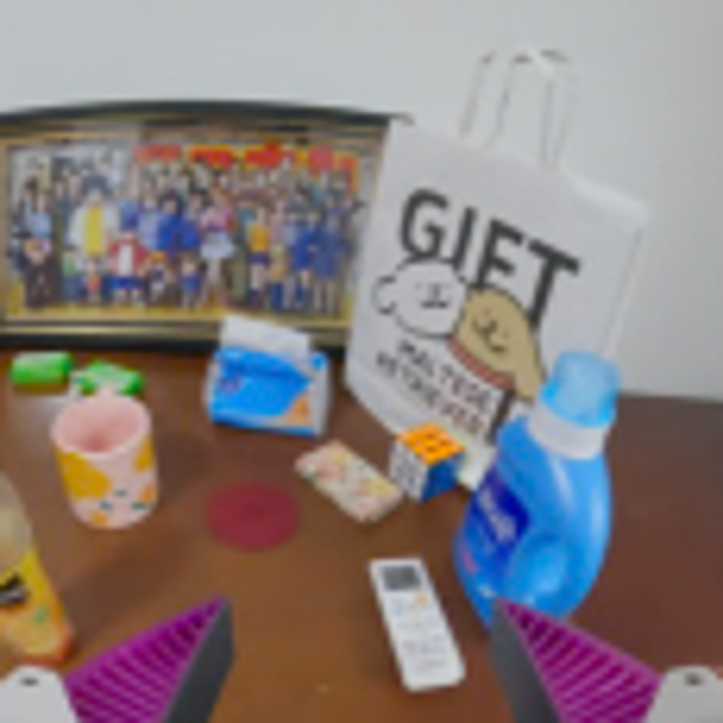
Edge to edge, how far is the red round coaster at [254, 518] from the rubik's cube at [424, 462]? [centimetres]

Roughly 11.2 cm

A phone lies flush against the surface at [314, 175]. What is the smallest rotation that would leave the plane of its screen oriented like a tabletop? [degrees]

Roughly 77°

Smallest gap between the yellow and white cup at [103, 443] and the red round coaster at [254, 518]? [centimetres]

Roughly 5.2 cm

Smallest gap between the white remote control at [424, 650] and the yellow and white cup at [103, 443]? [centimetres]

Roughly 21.2 cm

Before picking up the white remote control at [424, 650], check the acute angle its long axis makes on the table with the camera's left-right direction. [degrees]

Roughly 75°

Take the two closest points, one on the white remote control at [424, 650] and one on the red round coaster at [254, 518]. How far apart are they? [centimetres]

Roughly 9.0 cm

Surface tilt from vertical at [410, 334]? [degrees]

Roughly 2°

